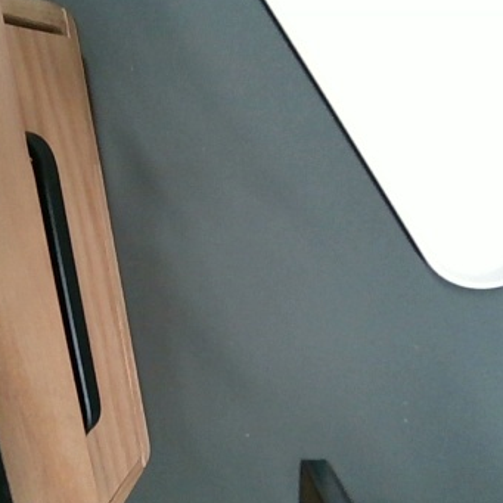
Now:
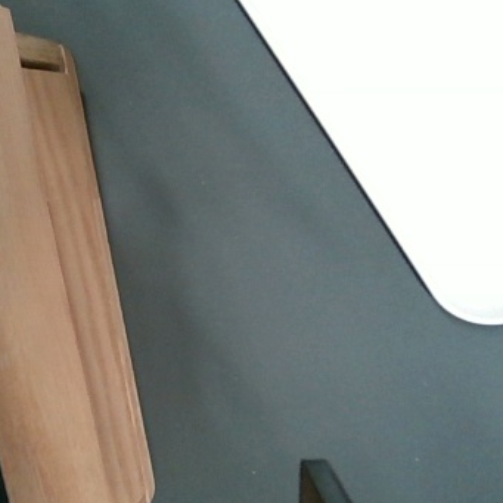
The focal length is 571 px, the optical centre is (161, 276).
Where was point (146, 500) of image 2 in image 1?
[142, 462]
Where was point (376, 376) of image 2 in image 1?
[369, 341]
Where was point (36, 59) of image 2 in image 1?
[39, 21]
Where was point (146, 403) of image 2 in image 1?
[143, 369]
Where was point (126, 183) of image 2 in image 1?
[126, 150]
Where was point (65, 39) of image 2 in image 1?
[67, 3]
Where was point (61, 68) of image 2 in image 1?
[63, 32]
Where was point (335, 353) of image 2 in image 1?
[329, 318]
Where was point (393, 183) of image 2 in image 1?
[389, 150]
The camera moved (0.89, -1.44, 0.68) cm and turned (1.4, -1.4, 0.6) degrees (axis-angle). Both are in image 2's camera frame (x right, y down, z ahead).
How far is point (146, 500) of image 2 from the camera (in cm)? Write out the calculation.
Same point in image 1: (142, 462)
Lens distortion: small
Corrected for the turn = (142, 462) rotated by (-1.4, 1.4, -0.6) degrees = (158, 478)
Shift in y = 478 - 500 = -22 px
Pixels from centre = 478 - 276 = 202 px
Depth = (focal length * move down - pixels from centre * move ahead) / shift = (571 * (-1.44) - 202 * 0.68) / (-22) = (-822.24 - 137.36) / (-22) = -959.6 / (-22) = 43.6 cm
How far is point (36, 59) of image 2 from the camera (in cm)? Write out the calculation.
Same point in image 1: (39, 21)
Lens distortion: small
Corrected for the turn = (39, 21) rotated by (-1.4, 1.4, -0.6) degrees = (52, 40)
Shift in y = 40 - 59 = -19 px
Pixels from centre = 40 - 276 = -236 px
Depth = (focal length * move down - pixels from centre * move ahead) / shift = (571 * (-1.44) - (-236) * 0.68) / (-19) = (-822.24 - (-160.48)) / (-19) = -661.76 / (-19) = 34.8 cm
